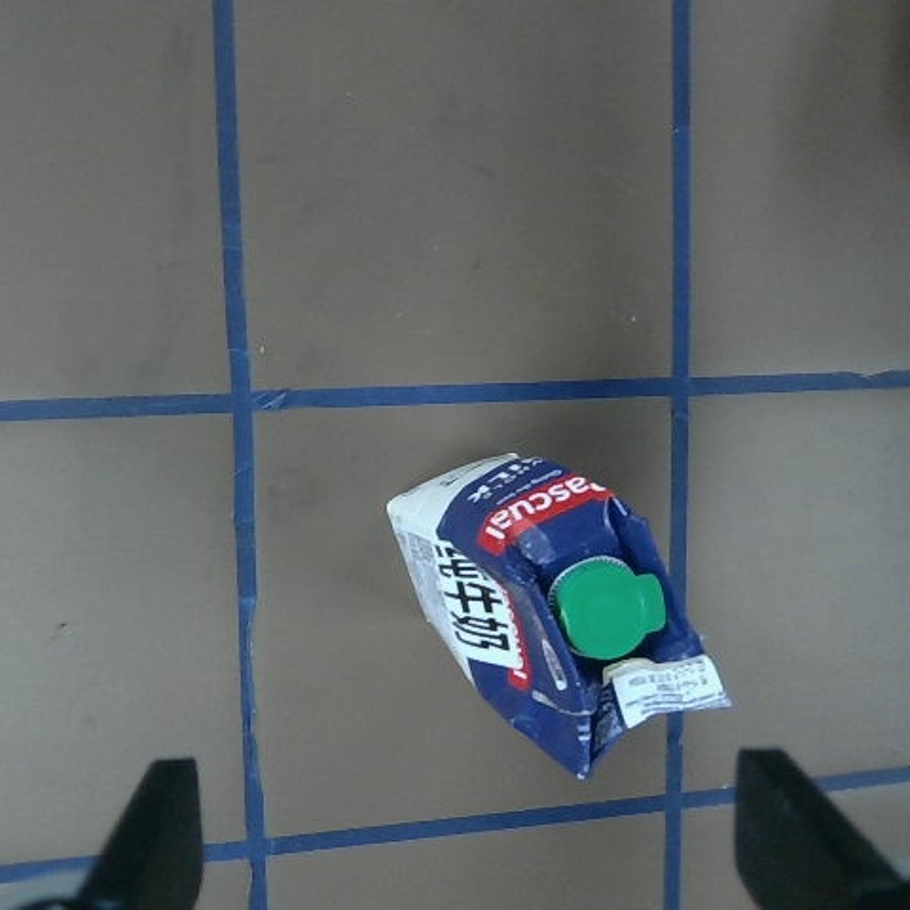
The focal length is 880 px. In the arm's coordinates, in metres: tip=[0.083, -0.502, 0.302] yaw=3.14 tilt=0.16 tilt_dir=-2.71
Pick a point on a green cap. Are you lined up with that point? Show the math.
Green cap: pixel (609, 607)
Spot straight below the gripper: (337, 540)
Gap right in the picture ≈ 0.075 m
Gap up in the picture ≈ 0.000 m
Picture right, in the arm's axes = (cos(yaw), sin(yaw)) = (cos(3.14), sin(3.14)) = (-1.000, 0.002)
Picture up, in the arm's axes = (-sin(yaw), cos(yaw)) = (-0.002, -1.000)
Move = gap right × picture right + gap up × picture up = 0.075 × (-1.000, 0.002) + 0.000 × (-0.002, -1.000) = (-0.075, 0.000) m
New position = tip + move = (0.083, -0.502) + (-0.075, 0.000) = (0.008, -0.502) m
Length of the move = √((-0.075)² + 0.000²) = 0.075 m
Lined up (within 0.02 m)? 0.075 ≥ 0.02, so no
